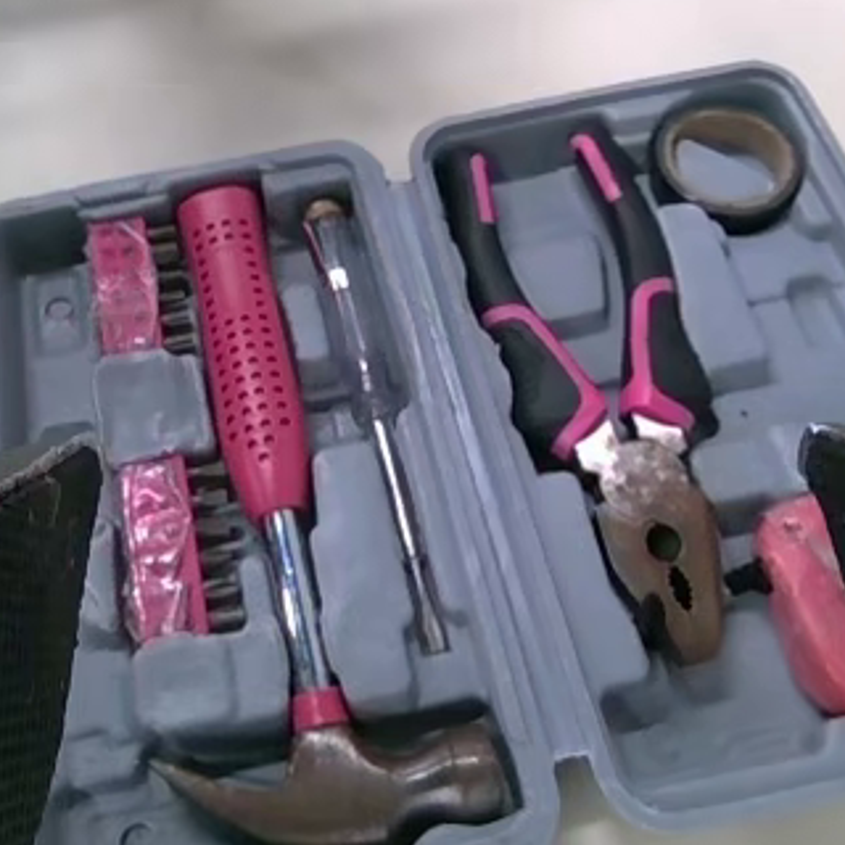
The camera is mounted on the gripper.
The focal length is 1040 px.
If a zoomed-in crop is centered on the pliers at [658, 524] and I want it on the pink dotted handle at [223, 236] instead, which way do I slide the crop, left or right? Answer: Left
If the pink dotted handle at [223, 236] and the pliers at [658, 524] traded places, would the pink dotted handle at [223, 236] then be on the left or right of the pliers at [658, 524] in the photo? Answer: Right
